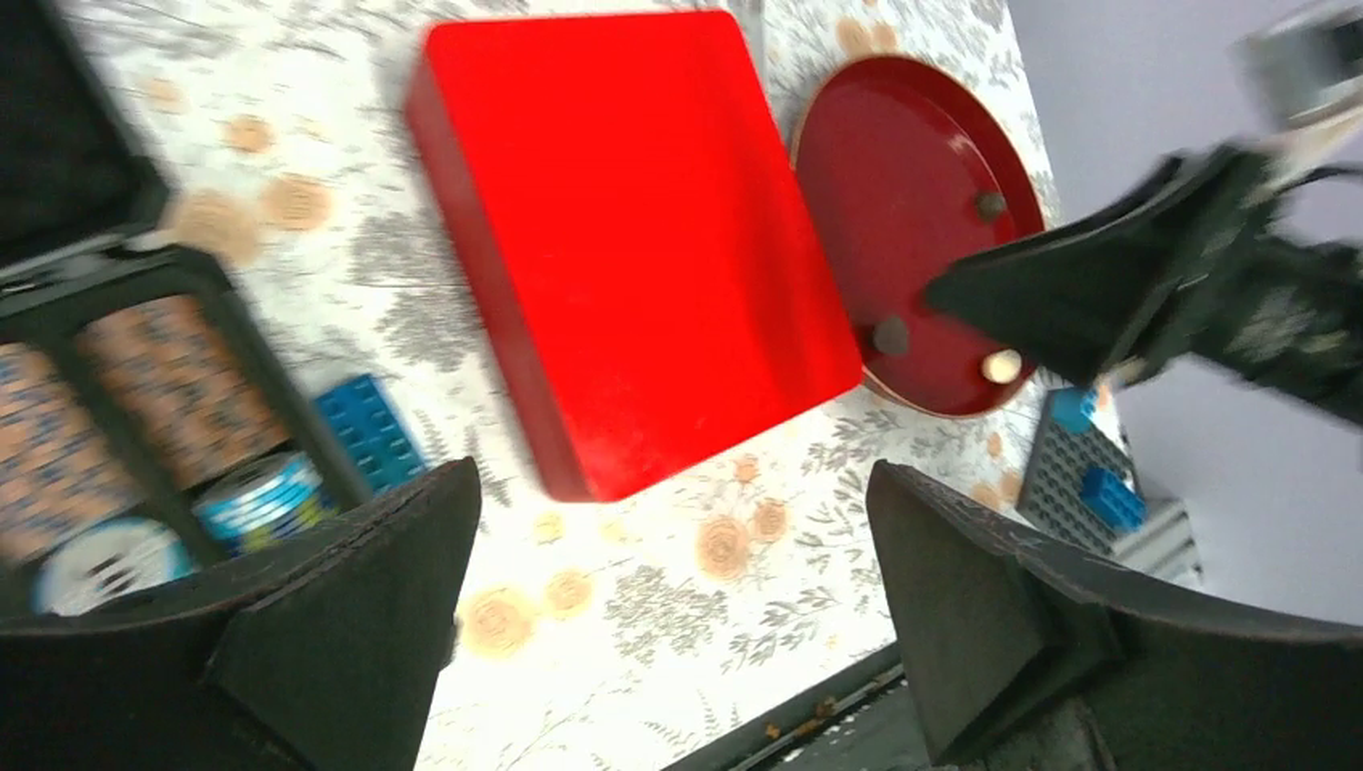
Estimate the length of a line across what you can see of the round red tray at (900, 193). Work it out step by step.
Physical size ≈ 30.5 cm
Edges: (870, 55), (994, 408)
Size in pixels = sqrt((994 - 870)^2 + (408 - 55)^2) = 374 px
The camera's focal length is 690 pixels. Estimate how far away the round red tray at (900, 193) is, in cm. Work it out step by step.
Depth = focal length * physical size / size in pixels = 690 * 30.5 / 374 = 56.3 cm
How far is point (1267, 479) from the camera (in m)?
0.67
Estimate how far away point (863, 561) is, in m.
0.50
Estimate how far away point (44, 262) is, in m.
0.25
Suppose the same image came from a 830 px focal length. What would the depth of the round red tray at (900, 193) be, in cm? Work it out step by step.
Depth = focal length * physical size / size in pixels = 830 * 30.5 / 374 = 67.7 cm
